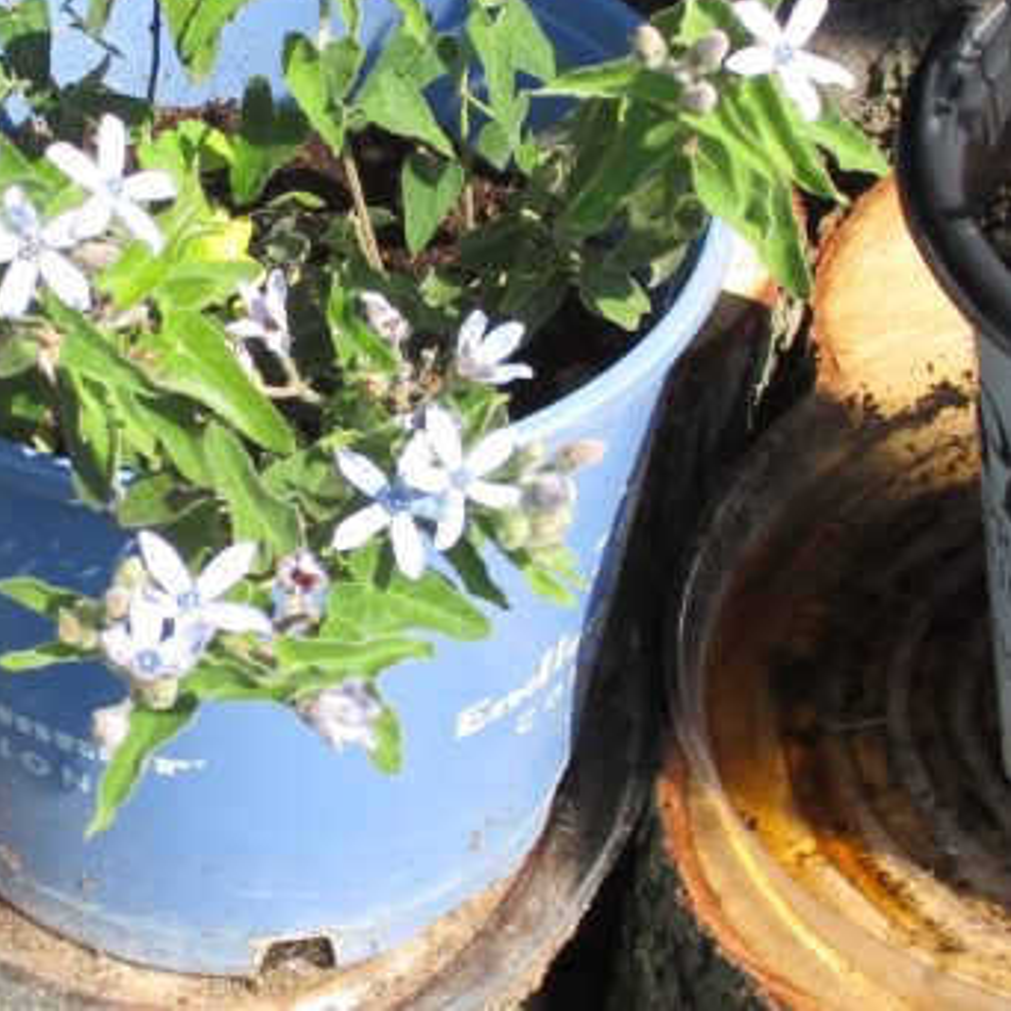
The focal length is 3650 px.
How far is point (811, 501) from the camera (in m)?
1.083
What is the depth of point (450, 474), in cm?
80.1
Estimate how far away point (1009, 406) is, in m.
0.905
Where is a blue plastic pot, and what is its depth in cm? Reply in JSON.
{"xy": [237, 767], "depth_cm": 93.5}
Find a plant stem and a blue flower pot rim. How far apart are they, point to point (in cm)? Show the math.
Plant stem: at (362, 214), depth ≈ 92.1 cm
Blue flower pot rim: at (530, 430), depth ≈ 86.0 cm
Offset in the image plane ≈ 6.4 cm
Depth offset = 92.1 − 86.0 = 6.1 cm
Straight-line distance = √(offset in the image plane² + depth offset²) = √(6.4² + 6.1²) = 8.8 cm
